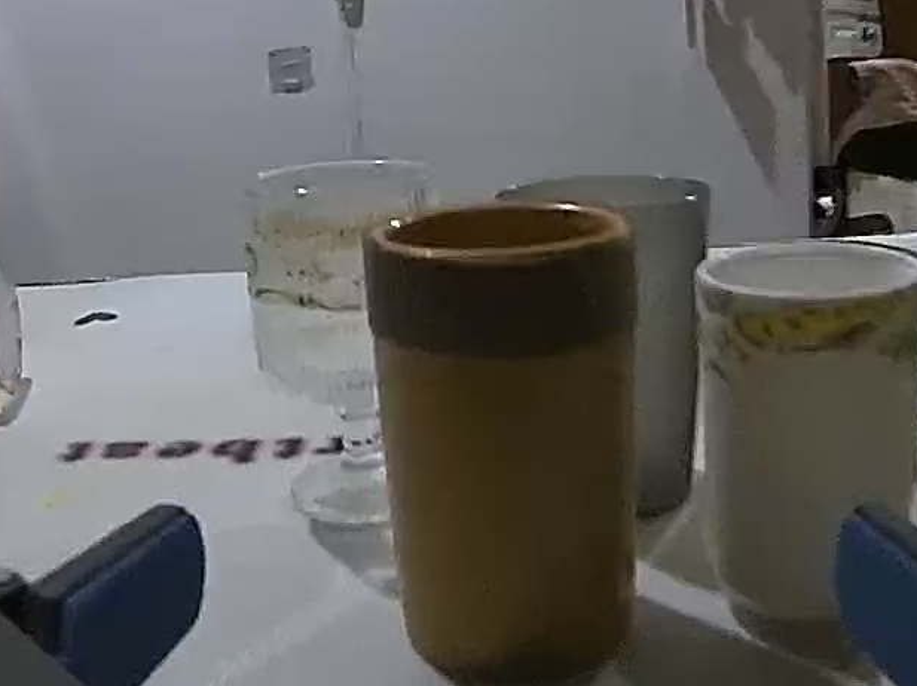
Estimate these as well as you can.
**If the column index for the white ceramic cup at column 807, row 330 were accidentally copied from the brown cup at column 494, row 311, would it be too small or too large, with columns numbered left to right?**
too small

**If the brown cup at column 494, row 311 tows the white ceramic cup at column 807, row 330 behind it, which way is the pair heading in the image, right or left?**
left

